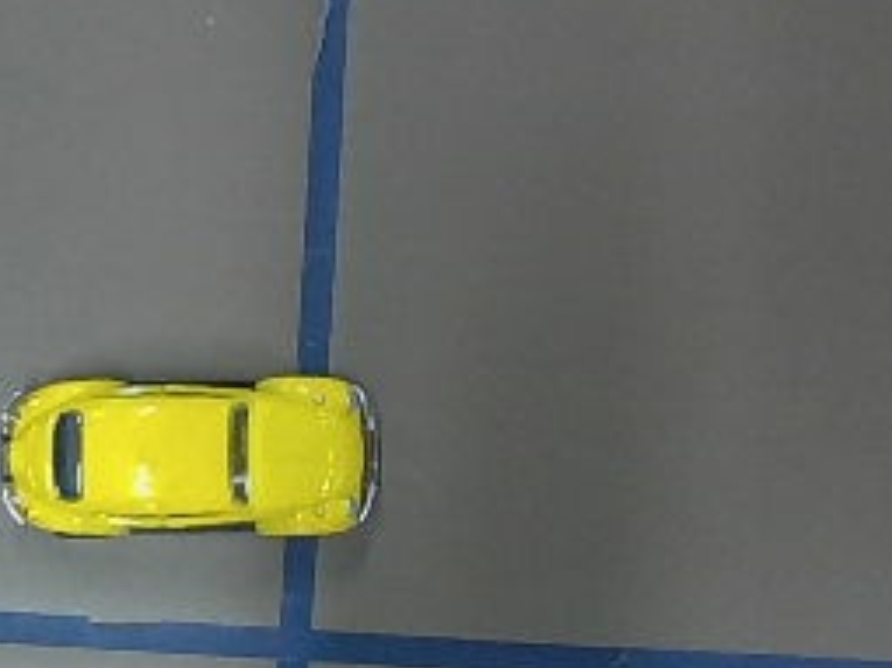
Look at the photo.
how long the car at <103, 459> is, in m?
It measures roughly 0.112 m.
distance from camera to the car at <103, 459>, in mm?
The camera is 470 mm from the car at <103, 459>.
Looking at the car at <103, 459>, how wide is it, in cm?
Maybe 4.2 cm.
